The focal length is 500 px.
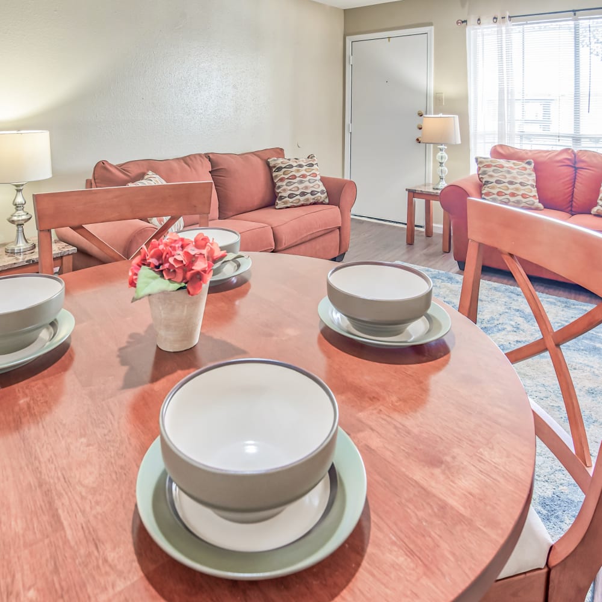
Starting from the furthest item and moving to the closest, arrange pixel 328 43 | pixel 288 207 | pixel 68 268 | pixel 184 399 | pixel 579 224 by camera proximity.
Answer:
pixel 328 43 → pixel 288 207 → pixel 579 224 → pixel 68 268 → pixel 184 399

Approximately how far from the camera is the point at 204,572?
438mm

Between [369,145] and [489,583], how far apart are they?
218 inches

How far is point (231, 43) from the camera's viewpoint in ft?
14.1

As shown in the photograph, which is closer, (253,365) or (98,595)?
(98,595)

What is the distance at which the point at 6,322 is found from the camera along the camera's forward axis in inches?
31.3

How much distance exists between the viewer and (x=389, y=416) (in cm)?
70

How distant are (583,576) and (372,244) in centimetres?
422

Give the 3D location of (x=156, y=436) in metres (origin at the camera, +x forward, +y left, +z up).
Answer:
(0.66, 0.19, -0.18)

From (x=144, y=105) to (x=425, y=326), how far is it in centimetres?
353

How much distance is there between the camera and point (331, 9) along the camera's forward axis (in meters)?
5.31

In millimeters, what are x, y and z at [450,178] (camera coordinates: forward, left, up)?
(5078, -1532, 1254)

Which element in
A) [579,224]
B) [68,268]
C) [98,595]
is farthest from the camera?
[579,224]

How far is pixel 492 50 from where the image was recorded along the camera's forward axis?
452 centimetres

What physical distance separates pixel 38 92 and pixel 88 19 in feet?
2.07

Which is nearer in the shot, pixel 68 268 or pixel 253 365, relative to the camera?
pixel 253 365

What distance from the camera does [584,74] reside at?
13.6 feet

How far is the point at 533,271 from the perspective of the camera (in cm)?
346

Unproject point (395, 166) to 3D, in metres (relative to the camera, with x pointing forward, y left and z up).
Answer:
(5.43, -1.04, 1.47)

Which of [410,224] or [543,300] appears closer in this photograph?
[543,300]

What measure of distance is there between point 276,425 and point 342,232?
3.67 meters

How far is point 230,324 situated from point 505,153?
383 centimetres

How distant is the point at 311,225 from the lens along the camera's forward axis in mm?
3848
